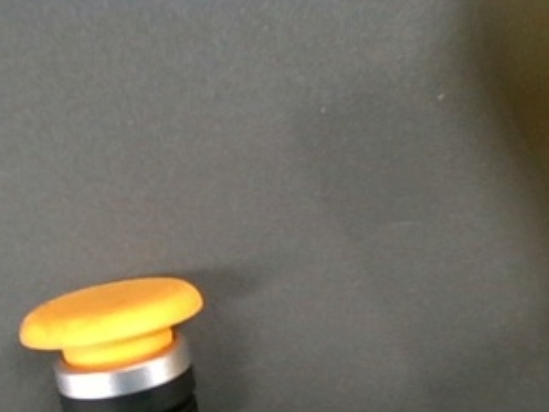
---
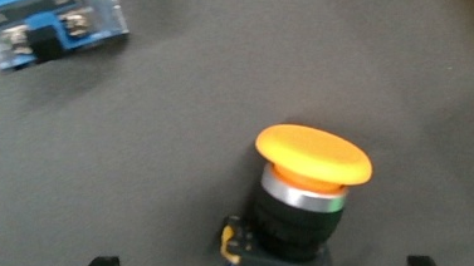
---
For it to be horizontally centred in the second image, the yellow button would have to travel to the left.
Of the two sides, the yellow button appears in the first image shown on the left.
